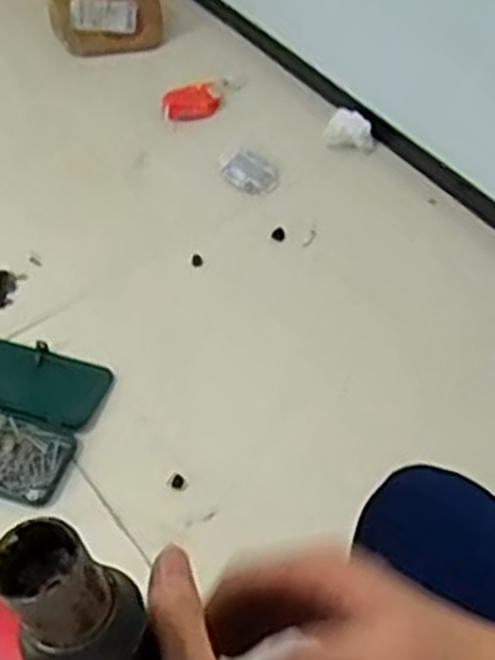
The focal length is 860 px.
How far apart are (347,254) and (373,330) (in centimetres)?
13.8

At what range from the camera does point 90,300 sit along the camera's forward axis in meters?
1.393

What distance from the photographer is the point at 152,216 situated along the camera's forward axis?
1.516 meters

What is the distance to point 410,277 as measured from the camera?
1.457 metres

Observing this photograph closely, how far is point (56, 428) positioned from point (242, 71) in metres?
0.849

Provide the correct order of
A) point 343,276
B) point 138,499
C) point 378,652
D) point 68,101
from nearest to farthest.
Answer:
point 378,652
point 138,499
point 343,276
point 68,101

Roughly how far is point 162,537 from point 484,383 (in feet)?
1.955

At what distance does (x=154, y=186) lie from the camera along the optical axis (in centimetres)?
157.0

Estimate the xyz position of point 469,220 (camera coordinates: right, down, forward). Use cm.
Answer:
(37.4, -18.4, 145.5)

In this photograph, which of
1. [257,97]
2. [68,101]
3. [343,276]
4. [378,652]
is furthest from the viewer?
[68,101]

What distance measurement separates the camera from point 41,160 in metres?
1.669

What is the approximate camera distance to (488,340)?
4.541ft

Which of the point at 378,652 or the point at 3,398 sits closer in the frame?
the point at 378,652

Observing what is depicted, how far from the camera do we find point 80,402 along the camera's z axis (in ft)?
4.115

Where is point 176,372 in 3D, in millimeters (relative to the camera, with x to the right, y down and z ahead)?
(-110, 66, 1332)

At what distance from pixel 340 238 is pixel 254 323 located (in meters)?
0.217

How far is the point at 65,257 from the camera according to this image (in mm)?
1456

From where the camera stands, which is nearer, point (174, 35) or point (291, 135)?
point (291, 135)

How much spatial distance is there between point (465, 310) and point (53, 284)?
26.28 inches

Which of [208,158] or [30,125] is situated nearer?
[208,158]

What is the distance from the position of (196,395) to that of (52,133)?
0.738m

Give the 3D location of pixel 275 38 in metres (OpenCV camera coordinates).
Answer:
(0.055, -0.569, 1.717)

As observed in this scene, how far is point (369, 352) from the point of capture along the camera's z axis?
1.450 meters
